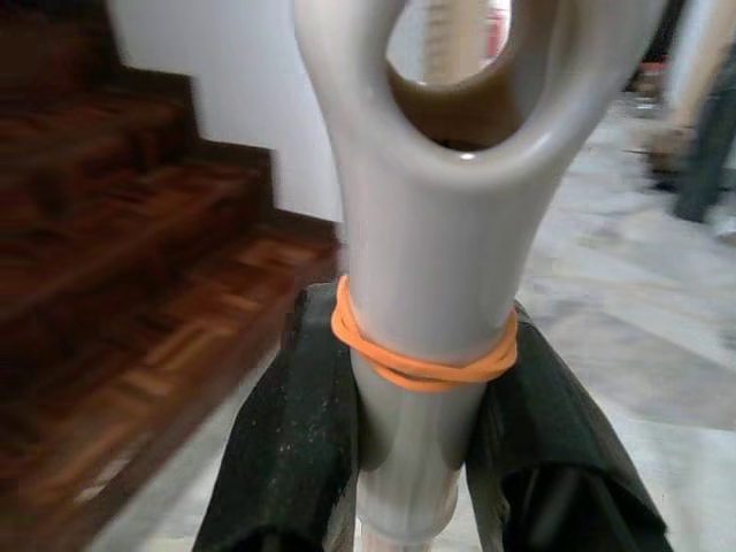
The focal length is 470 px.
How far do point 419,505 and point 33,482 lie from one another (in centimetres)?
90.9

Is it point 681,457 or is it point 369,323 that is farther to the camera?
point 681,457

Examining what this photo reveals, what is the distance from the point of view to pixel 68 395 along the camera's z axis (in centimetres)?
82.5

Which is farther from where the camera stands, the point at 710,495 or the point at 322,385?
the point at 710,495

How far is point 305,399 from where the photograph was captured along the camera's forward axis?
62mm

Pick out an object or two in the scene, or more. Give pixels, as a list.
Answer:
- broom handle (432, 265)
- orange rubber band (426, 370)

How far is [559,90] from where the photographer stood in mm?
52

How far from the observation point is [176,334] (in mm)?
941

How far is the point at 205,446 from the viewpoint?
0.891m

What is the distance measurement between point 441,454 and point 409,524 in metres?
0.027

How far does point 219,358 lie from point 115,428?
20.2cm

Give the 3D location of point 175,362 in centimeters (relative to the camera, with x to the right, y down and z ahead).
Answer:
(-36.7, 16.7, 88.1)

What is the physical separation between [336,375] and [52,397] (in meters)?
0.957

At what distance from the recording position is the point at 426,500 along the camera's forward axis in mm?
84

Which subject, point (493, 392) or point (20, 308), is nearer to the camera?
point (493, 392)

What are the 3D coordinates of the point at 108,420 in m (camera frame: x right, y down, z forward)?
(-0.445, 0.248, 0.794)

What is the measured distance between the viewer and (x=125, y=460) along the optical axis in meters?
0.766

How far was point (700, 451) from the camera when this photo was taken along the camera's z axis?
91.2 cm
